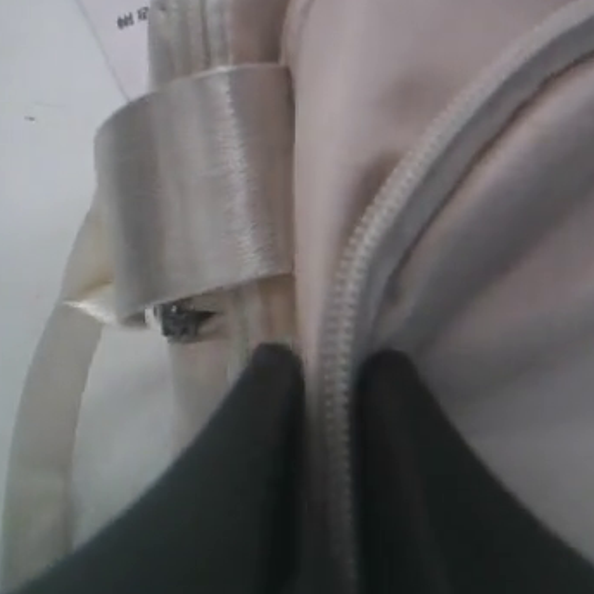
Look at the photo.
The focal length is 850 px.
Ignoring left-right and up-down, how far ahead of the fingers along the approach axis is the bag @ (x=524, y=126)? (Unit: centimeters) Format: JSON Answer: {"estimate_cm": 2.7}
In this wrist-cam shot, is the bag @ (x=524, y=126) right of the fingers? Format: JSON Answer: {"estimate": true}
